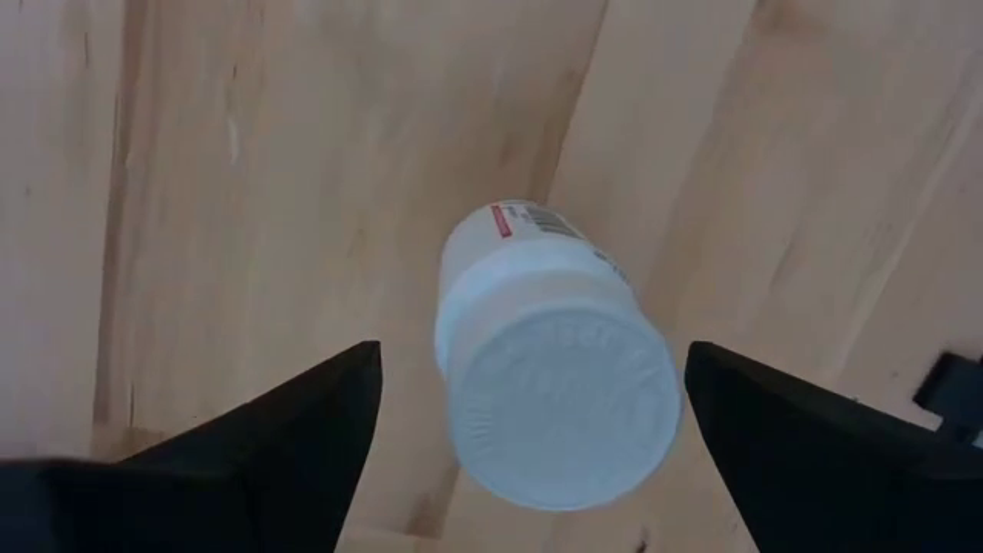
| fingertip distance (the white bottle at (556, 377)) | 2.4 cm. |
